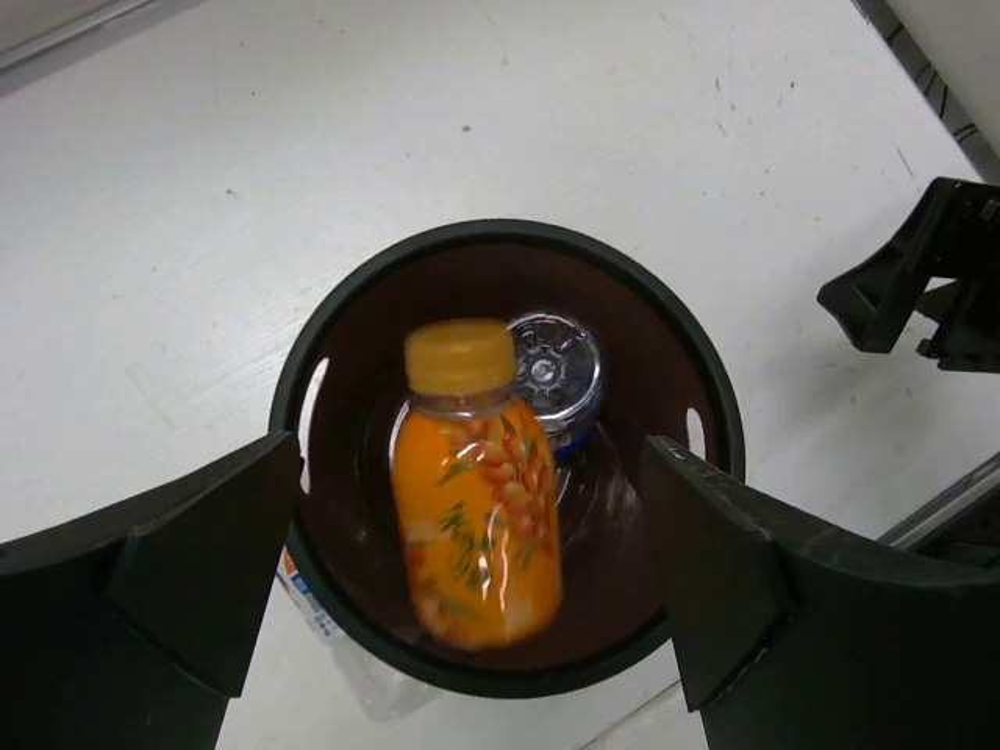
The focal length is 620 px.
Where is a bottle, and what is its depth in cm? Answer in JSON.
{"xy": [474, 469], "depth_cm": 23.7}
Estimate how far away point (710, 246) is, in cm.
53.0
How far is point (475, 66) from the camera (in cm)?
54.0
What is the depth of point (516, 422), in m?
0.25
